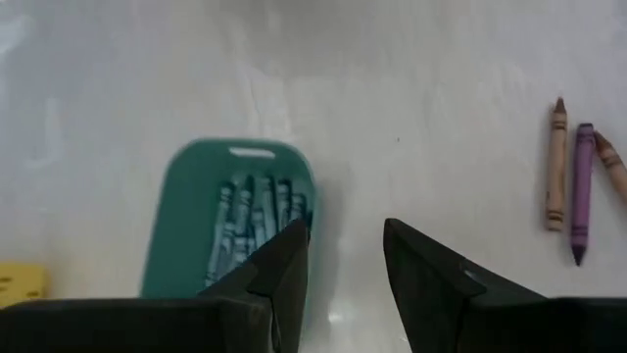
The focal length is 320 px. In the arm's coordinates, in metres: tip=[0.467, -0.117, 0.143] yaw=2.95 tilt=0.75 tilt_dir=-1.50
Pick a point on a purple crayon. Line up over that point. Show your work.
Purple crayon: at (584, 147)
Spot straight below the gripper: (374, 270)
Gap right in the picture ≈ 0.144 m
Gap up in the picture ≈ 0.073 m
Picture right, in the arm's axes = (cos(yaw), sin(yaw)) = (cos(2.95), sin(2.95)) = (-0.982, 0.190)
Picture up, in the arm's axes = (-sin(yaw), cos(yaw)) = (-0.190, -0.982)
Move = gap right * picture right + gap up * picture up = 0.144 * (-0.982, 0.190) + 0.073 * (-0.190, -0.982) = (-0.155, -0.044) m
Goal = tip + move = (0.467, -0.117) + (-0.155, -0.044) = (0.312, -0.161) m
Distance to move = sqrt((-0.155)^2 + (-0.044)^2) = 0.161 m
Lined up before moving (within 0.02 m)? 0.161 >= 0.02, so no
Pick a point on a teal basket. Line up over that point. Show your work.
Teal basket: at (217, 162)
Spot straight below the gripper: (374, 270)
Gap right in the picture ≈ -0.107 m
Gap up in the picture ≈ 0.077 m
Picture right, in the arm's axes = (cos(yaw), sin(yaw)) = (cos(2.95), sin(2.95)) = (-0.982, 0.190)
Picture up, in the arm's axes = (-sin(yaw), cos(yaw)) = (-0.190, -0.982)
Move = gap right * picture right + gap up * picture up = -0.107 * (-0.982, 0.190) + 0.077 * (-0.190, -0.982) = (0.090, -0.096) m
Goal = tip + move = (0.467, -0.117) + (0.090, -0.096) = (0.557, -0.213) m
Distance to move = sqrt(0.090^2 + (-0.096)^2) = 0.132 m
Lined up before moving (within 0.02 m)? 0.132 >= 0.02, so no
